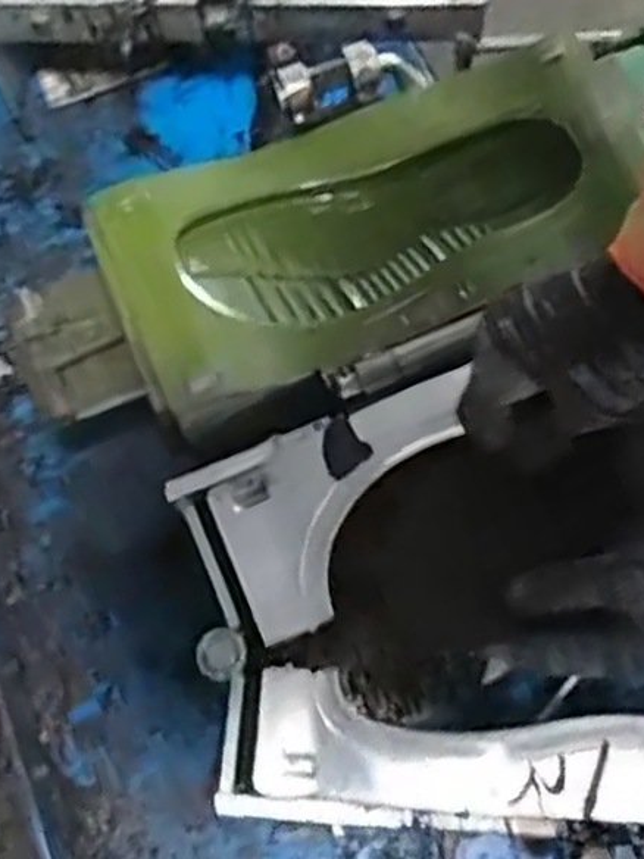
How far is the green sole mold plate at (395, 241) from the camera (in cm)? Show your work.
Opposite edges: (123, 329), (633, 129)
True size: about 36.1 cm
Size in the image = sqrt((633 - 123)^2 + (329 - 129)^2) = 548 px
Focal length: about 990 px
Distance = focal length * true size / size in the image = 990 * 36.1 / 548 = 65.2 cm
